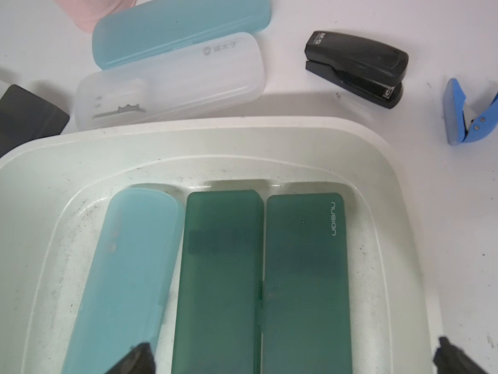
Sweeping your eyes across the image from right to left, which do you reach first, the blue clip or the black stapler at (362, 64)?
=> the blue clip
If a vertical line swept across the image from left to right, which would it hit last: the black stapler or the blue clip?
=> the blue clip
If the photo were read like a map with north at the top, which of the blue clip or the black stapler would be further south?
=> the blue clip
